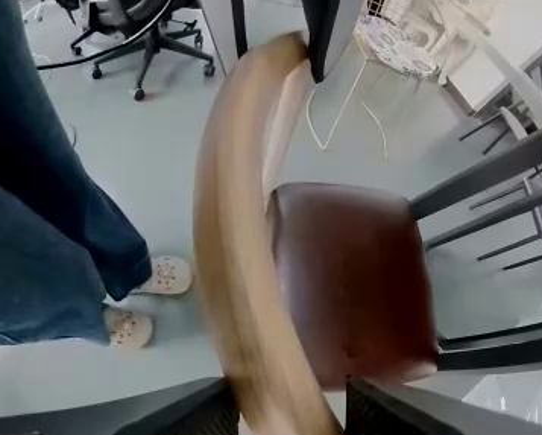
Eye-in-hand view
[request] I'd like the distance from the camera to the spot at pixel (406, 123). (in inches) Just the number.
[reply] 52.3
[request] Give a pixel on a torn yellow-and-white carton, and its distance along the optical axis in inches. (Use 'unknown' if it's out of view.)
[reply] unknown
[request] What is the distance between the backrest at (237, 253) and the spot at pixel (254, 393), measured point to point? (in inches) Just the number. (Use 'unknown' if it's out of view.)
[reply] 1.9
